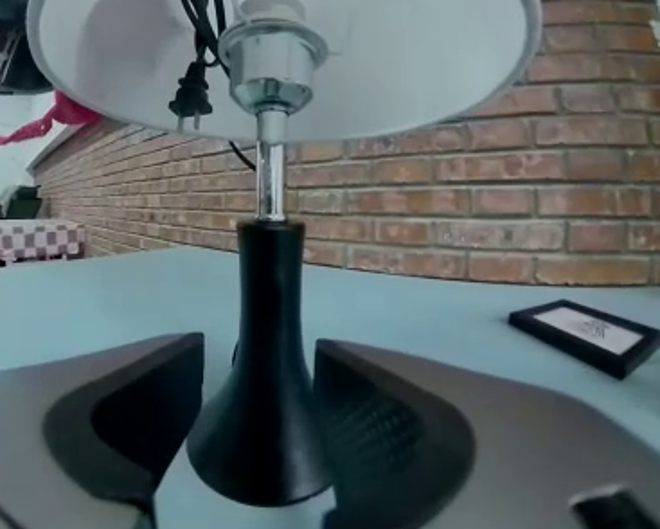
Could you figure out which of point (477,153) and the lamp near (268,373) is farther away?
point (477,153)
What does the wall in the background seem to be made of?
The wall seems to be made of reddish bricks.
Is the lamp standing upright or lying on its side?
The lamp is standing upright.
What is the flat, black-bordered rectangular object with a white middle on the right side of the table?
It looks like a small picture frame.
What's the depth to point (277,317)?
0.089 metres
Point (195,304) and point (313,164): which is further from the camera?
point (313,164)
